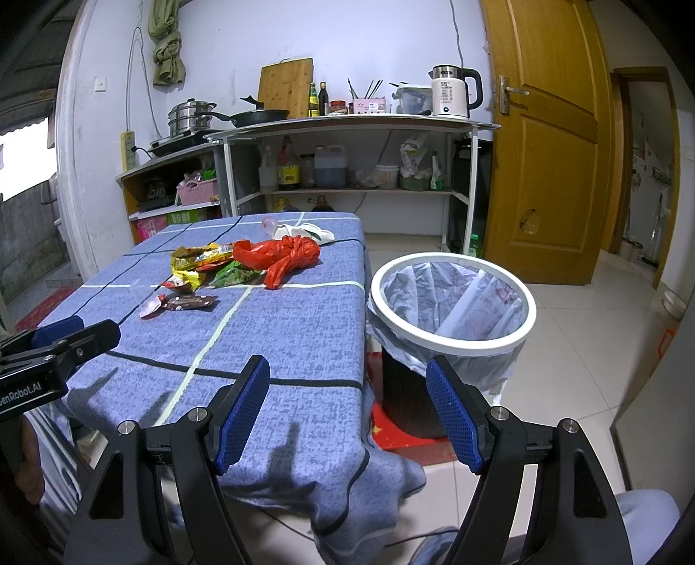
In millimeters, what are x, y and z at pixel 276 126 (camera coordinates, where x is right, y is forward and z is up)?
(-275, 892, 660)

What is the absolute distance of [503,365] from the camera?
0.918ft

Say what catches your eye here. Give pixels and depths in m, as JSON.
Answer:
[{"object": "lined trash bin", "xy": [452, 300], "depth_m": 0.455}]

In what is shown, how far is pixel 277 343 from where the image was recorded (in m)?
0.239

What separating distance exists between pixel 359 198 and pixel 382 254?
33.2cm

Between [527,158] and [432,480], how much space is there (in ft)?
4.024

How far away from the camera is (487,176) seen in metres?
1.074

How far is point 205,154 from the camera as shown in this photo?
0.972m

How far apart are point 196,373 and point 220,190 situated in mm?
1025

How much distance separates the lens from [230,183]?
1004mm

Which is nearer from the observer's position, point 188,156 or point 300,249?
point 300,249

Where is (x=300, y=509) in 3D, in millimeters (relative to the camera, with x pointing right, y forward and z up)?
(-33, 146, -158)

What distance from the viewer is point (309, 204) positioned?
4.511 feet

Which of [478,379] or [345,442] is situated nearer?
[345,442]

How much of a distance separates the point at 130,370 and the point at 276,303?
0.184 m

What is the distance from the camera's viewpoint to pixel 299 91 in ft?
3.531

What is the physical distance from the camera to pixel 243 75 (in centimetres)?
109.4

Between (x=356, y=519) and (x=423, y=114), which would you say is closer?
(x=356, y=519)
